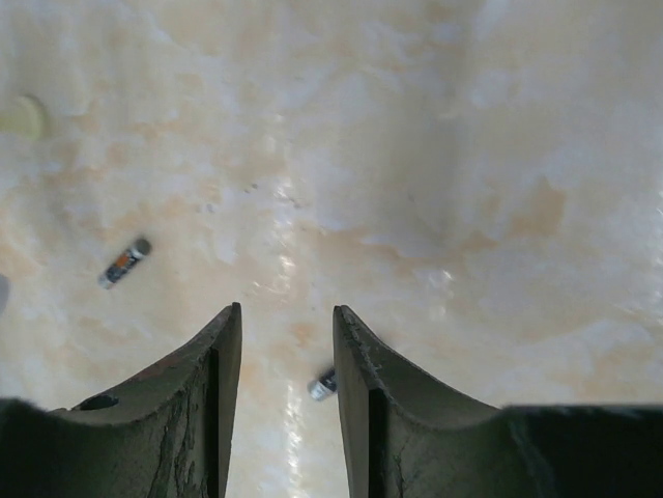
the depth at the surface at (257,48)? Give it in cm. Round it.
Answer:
18 cm.
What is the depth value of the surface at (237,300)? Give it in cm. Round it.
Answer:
22 cm.
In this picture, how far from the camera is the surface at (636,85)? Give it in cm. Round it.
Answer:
14 cm.
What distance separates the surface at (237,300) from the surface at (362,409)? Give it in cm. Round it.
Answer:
15 cm.
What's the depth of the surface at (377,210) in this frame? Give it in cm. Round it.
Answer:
18 cm.
